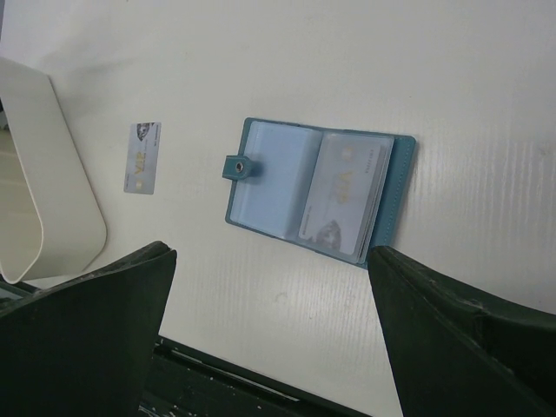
From the camera's point of view, is the spot at pixel [380, 304] more than 7 cm away? Return a boolean.
True
Tell me the distance between the camera and the spot at pixel [108, 93]. Tell me briefly.
44.6 cm, roughly.
From where this photo was taken, how far away is the spot at pixel [32, 347]? Tell me briefly.
6.3 cm, roughly.
I want to know how far the spot at pixel [74, 394] is from the camera. Tell me briefly.
About 7.7 cm.
How far apart are the spot at pixel [312, 247] and the spot at pixel [32, 347] in real space, point to point? Tell me briefly.
They're about 22.8 cm apart.
Please tell me the depth of the spot at pixel [426, 19] as seen from the camera. Tell me briefly.
It's 25.6 cm away.
